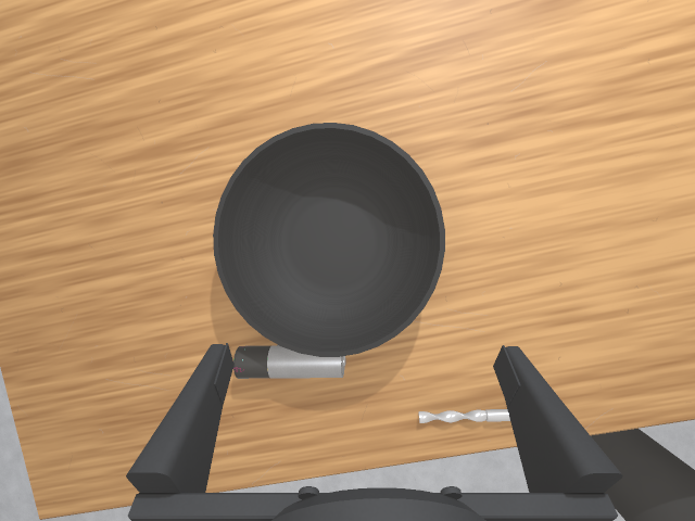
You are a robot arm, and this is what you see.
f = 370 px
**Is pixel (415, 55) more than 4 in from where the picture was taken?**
Yes.

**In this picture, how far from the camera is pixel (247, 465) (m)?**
Approximately 0.261 m.

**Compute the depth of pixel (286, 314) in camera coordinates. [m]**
Approximately 0.231 m.

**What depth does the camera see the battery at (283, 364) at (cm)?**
Approximately 23.2 cm.

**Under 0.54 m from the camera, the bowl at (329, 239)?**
Yes.

